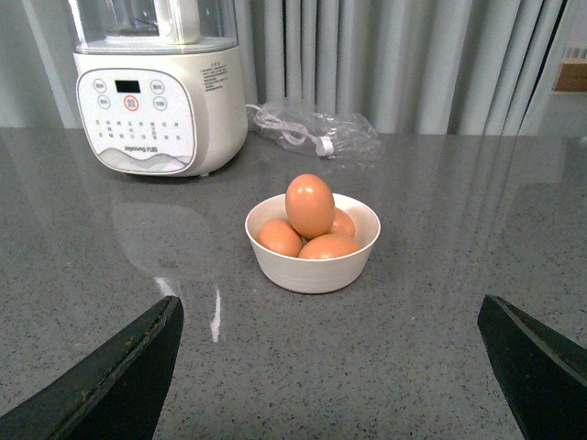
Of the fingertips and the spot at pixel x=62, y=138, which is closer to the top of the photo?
the spot at pixel x=62, y=138
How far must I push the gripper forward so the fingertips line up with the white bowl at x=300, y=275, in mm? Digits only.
155
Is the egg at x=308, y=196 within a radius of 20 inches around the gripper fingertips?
yes
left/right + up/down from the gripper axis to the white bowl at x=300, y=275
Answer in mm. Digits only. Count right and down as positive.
[-4, 110]
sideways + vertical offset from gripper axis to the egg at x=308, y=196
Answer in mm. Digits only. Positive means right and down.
[3, 61]
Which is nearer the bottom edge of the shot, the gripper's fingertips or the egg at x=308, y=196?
the gripper's fingertips
